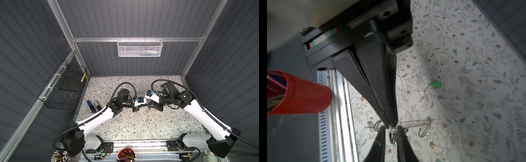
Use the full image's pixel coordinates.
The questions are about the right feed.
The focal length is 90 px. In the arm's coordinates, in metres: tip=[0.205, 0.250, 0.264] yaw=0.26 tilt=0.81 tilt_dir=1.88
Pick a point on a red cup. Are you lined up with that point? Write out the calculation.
Red cup: at (297, 95)
Going straight down, the gripper lands at: (390, 130)
Gap right in the picture ≈ -0.263 m
Gap up in the picture ≈ 0.061 m
Picture right, in the arm's axes = (cos(yaw), sin(yaw)) = (cos(0.26), sin(0.26)) = (0.966, 0.257)
Picture up, in the arm's axes = (-sin(yaw), cos(yaw)) = (-0.257, 0.966)
Move = gap right × picture right + gap up × picture up = -0.263 × (0.966, 0.257) + 0.061 × (-0.257, 0.966) = (-0.270, -0.009) m
Target = tip + move = (0.205, 0.250) + (-0.270, -0.009) = (-0.065, 0.241) m
Length of the move = √((-0.270)² + (-0.009)²) = 0.270 m
Lined up (within 0.02 m)? 0.270 ≥ 0.02, so no
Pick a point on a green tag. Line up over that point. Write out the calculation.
Green tag: at (435, 84)
Going straight down, the gripper lands at: (390, 130)
Gap right in the picture ≈ 0.163 m
Gap up in the picture ≈ 0.116 m
Picture right, in the arm's axes = (cos(yaw), sin(yaw)) = (cos(0.26), sin(0.26)) = (0.966, 0.257)
Picture up, in the arm's axes = (-sin(yaw), cos(yaw)) = (-0.257, 0.966)
Move = gap right × picture right + gap up × picture up = 0.163 × (0.966, 0.257) + 0.116 × (-0.257, 0.966) = (0.128, 0.154) m
Target = tip + move = (0.205, 0.250) + (0.128, 0.154) = (0.333, 0.404) m
Length of the move = √(0.128² + 0.154²) = 0.200 m
Lined up before the move (within 0.02 m)? 0.200 ≥ 0.02, so no
